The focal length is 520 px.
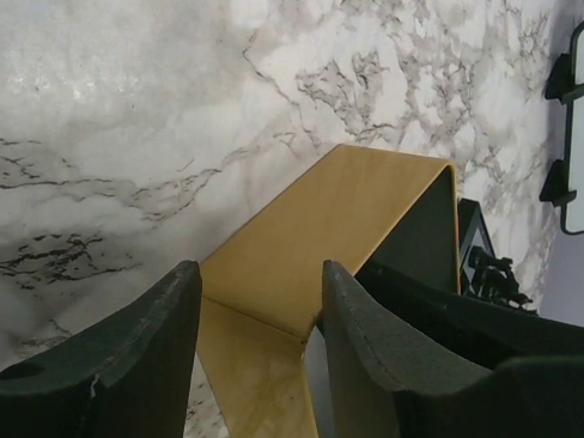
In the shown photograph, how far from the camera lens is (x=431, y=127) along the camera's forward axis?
1.039 ft

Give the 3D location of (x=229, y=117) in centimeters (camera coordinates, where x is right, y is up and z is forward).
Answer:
(-2.1, 3.4, 17.4)

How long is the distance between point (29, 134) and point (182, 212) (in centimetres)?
5.6

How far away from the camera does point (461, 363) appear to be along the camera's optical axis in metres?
0.08

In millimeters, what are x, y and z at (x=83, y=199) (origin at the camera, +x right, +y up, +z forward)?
(-56, 5, 137)

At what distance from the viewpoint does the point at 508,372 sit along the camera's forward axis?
0.04 meters

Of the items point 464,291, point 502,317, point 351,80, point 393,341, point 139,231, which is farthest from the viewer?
point 464,291

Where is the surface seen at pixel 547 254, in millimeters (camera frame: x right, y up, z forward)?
(377, -52, 767)

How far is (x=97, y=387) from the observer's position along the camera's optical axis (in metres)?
0.06

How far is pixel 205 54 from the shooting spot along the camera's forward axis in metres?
0.16

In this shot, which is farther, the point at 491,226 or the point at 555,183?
the point at 555,183

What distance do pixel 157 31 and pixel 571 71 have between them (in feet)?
1.67

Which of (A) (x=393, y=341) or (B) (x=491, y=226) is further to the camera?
(B) (x=491, y=226)

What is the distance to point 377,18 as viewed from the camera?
23.8cm

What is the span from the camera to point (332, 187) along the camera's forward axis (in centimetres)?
20.4

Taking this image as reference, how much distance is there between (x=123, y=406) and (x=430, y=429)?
4.4cm

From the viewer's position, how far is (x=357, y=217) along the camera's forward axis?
7.34 inches

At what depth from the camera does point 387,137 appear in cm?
27.1

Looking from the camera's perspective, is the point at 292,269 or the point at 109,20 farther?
the point at 292,269

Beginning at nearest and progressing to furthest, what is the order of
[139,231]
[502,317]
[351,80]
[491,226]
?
1. [139,231]
2. [502,317]
3. [351,80]
4. [491,226]

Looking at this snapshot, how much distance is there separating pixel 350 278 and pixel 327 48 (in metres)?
0.12

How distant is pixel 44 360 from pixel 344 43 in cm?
18.2

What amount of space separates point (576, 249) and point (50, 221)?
33.67 inches
